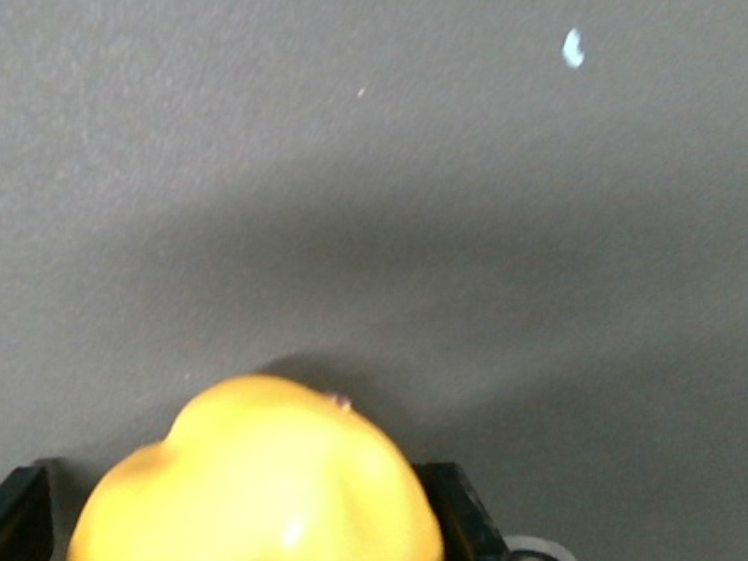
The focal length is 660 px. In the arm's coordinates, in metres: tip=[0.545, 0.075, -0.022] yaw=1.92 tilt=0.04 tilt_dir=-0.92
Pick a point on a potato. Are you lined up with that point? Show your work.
Potato: pixel (251, 524)
Going straight down, the gripper lands at: (240, 508)
Gap right in the image ≈ 0.008 m
Gap up in the image ≈ 0.021 m, after correcting for the viewing angle (in raw pixels, the point is below the landing spot)
Image right, in the arm's axes = (cos(yaw), sin(yaw)) = (cos(1.92), sin(1.92)) = (-0.342, 0.940)
Image up, in the arm's axes = (-sin(yaw), cos(yaw)) = (-0.940, -0.342)
Move = gap right × image right + gap up × image up = 0.008 × (-0.342, 0.940) + 0.021 × (-0.940, -0.342) = (-0.022, 0.000) m
New position = tip + move = (0.545, 0.075) + (-0.022, 0.000) = (0.523, 0.075) m
Length of the move = √((-0.022)² + 0.000²) = 0.022 m
Lined up (within 0.02 m)? 0.022 ≥ 0.02, so no
